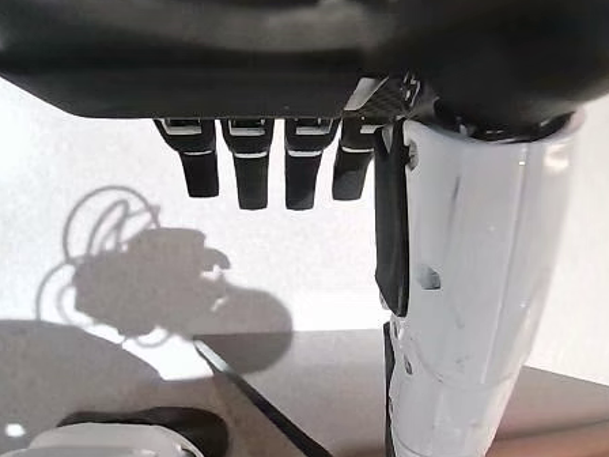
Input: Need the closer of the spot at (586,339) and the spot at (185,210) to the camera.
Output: the spot at (185,210)
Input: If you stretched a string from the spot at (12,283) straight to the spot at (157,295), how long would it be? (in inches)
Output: ~5.6 inches
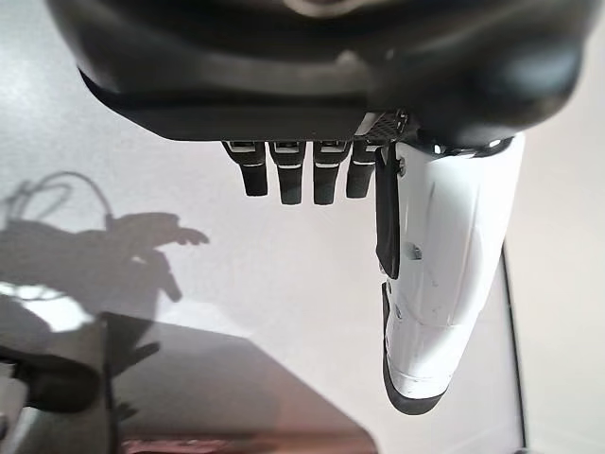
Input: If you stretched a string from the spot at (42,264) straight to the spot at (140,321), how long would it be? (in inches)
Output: ~6.1 inches
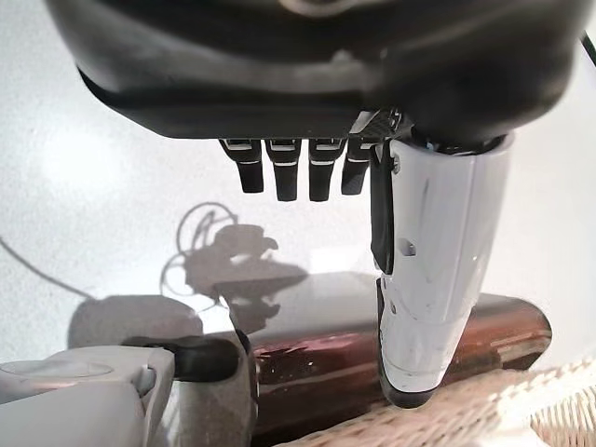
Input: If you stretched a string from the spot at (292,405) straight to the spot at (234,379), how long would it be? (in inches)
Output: ~13.7 inches
